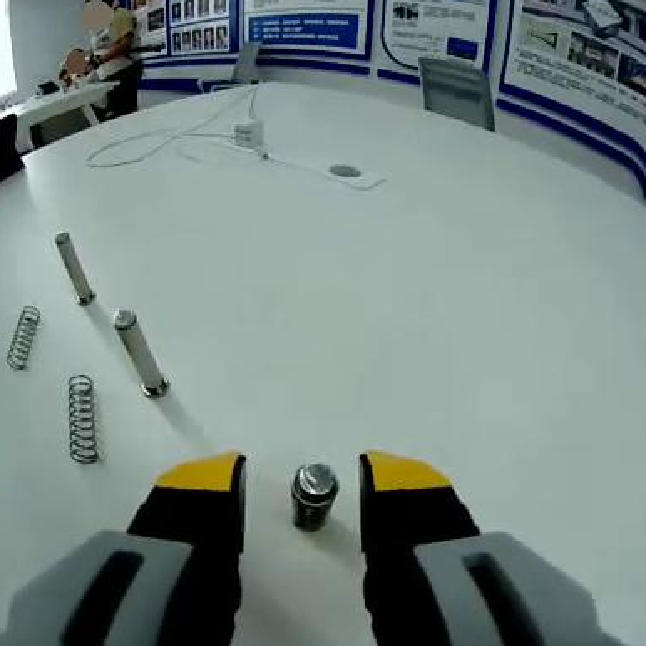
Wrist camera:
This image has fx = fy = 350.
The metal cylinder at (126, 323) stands 57 mm high.
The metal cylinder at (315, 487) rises 58 mm from the table.
